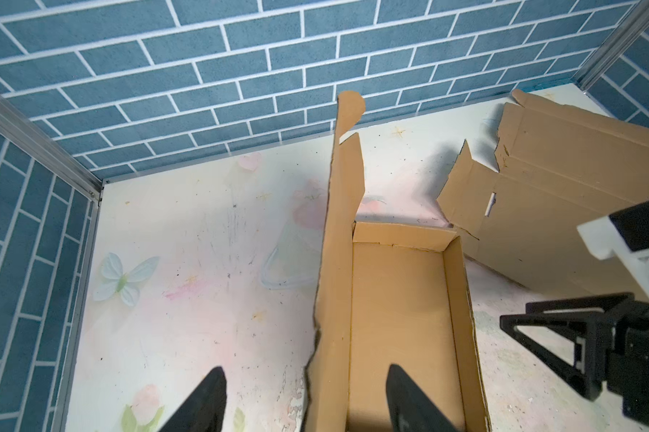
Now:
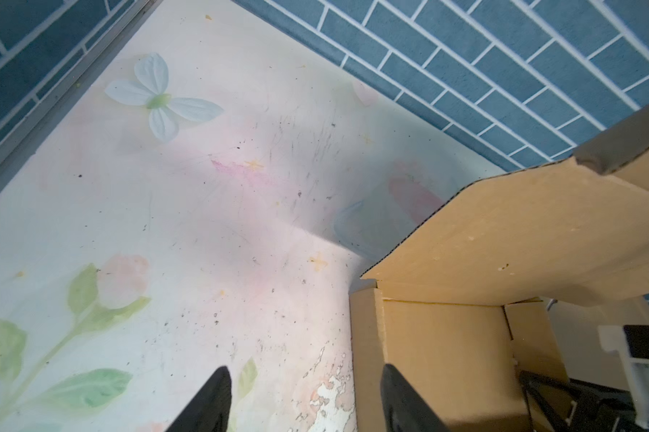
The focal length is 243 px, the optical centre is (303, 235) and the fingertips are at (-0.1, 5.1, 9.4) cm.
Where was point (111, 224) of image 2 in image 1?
[127, 376]
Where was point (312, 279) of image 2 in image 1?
[259, 329]
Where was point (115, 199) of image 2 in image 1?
[123, 359]
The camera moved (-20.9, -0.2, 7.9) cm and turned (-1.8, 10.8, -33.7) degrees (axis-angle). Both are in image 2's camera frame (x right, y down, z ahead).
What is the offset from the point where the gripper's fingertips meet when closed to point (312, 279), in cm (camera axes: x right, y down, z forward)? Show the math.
Match in image 1: (259, 329)
Lens distortion: small
With the camera's turn undone = (259, 329) rotated by (1.8, -10.8, 33.7) degrees = (166, 271)
Disparity in x = 166 - 312 = -146 px
Pixels from centre = 166 - 303 = -137 px
Depth = (focal length * move right - pixels from centre * move ahead) / disparity = (243 * (-20.9) - (-137) * 7.9) / (-146) = (-5078.7 - (-1082.3)) / (-146) = -3996.4 / (-146) = 27.4 cm
Right of the camera ~ 1.0 cm
Down from the camera ~ 4.6 cm
From the fingertips = (right, down, depth) - fingertips = (1.0, 4.6, 27.4) - (-0.1, 5.1, 9.4) = (1.1, -0.5, 18.0) cm
Would the fingertips close on that exact spot? no
